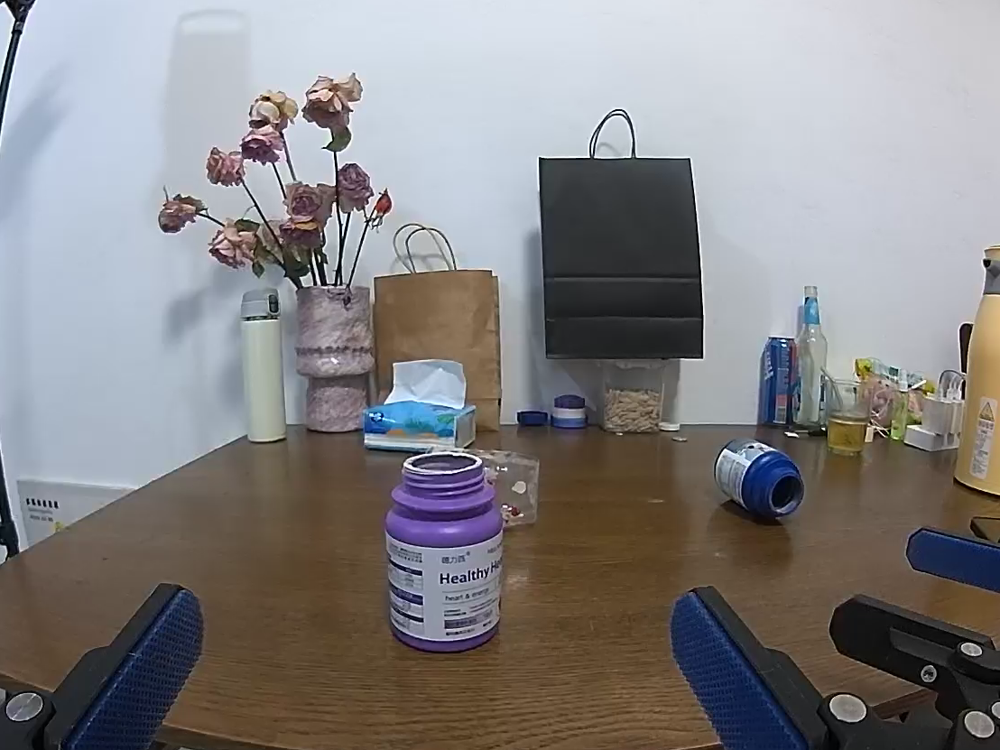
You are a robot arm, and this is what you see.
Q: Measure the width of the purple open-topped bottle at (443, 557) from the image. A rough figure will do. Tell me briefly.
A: Somewhere near 6 cm.
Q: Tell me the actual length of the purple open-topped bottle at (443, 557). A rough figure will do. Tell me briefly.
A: around 11 cm
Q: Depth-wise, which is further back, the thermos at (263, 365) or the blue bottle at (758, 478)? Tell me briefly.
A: the thermos
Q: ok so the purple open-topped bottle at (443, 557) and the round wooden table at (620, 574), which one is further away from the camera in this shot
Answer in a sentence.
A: The round wooden table, it's more distant.
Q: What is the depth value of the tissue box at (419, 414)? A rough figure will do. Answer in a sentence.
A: It's 74 cm away.
